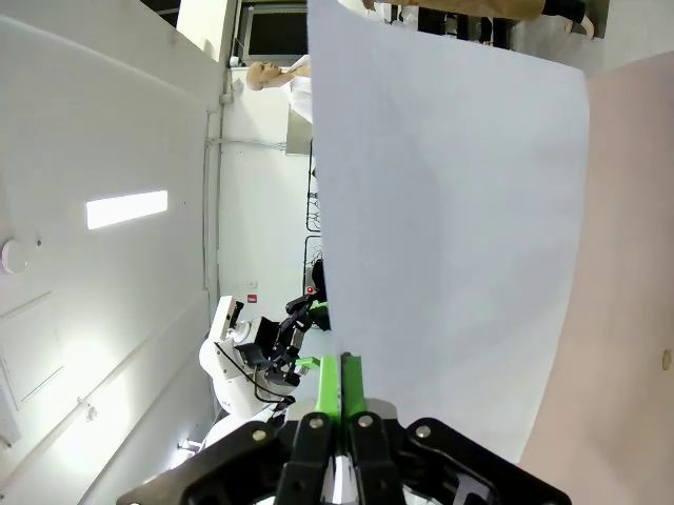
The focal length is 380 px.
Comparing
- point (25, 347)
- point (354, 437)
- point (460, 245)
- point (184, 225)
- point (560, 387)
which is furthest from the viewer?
point (184, 225)

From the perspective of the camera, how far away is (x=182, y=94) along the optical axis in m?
3.153

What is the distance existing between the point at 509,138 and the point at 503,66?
0.033 meters

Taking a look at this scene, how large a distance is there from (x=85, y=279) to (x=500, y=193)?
101.08 inches

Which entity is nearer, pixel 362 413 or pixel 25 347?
pixel 362 413

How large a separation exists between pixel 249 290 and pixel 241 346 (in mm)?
4111

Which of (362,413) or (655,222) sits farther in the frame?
(655,222)

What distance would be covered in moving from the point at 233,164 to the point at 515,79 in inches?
176.03

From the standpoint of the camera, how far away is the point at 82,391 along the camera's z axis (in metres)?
1.976

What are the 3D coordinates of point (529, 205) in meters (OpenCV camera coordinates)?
(0.086, -0.027, 0.158)

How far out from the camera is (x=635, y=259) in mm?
257

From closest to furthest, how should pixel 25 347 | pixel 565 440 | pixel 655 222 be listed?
pixel 655 222 → pixel 565 440 → pixel 25 347

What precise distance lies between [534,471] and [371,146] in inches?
17.44

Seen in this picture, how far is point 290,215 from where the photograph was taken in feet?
14.230

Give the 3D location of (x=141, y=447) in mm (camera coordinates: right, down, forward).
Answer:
(-1723, 1586, 2719)

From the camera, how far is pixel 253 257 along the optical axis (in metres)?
4.486

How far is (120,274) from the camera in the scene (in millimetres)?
2498

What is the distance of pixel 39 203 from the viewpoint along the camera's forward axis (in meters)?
1.577

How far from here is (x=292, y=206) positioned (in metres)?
4.317

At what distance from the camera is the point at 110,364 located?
2.342 m

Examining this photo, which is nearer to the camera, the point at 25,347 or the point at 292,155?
the point at 25,347

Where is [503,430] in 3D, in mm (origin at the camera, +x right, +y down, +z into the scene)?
(94, 96, 191)

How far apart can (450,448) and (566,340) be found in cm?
35.1
